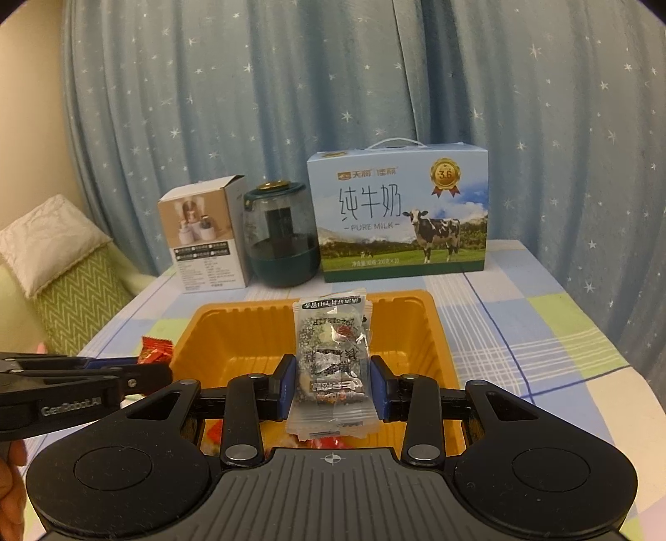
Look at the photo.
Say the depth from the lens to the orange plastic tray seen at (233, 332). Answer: It's roughly 360 millimeters from the lens.
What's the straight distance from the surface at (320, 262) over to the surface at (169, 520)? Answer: Around 510 millimeters, point to point.
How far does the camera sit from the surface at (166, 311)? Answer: The camera is 498 millimeters from the surface at (166, 311).
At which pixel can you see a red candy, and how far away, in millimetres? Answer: (155, 348), 195 millimeters
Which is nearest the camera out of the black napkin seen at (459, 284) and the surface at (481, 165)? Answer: I can't spot any black napkin.
